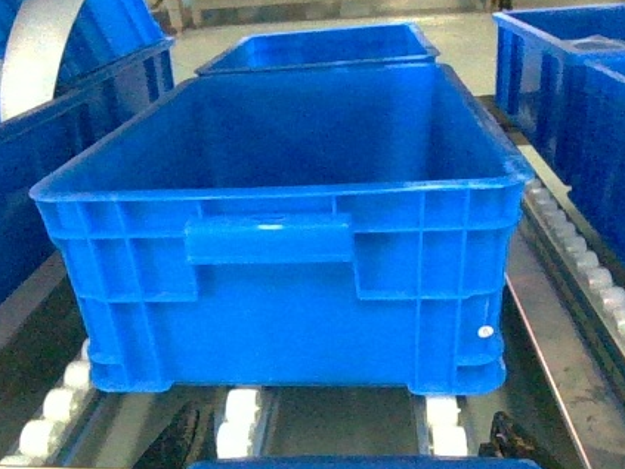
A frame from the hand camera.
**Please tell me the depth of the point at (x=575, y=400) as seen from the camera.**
It's roughly 0.385 m from the lens.

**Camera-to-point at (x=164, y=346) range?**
Close to 0.432 m.

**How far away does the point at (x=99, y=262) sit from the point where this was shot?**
It's about 0.400 m away.

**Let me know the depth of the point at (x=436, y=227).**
0.364 m from the camera.

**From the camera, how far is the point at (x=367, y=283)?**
Approximately 0.389 m.

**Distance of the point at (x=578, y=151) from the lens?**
It's 0.723 m away.

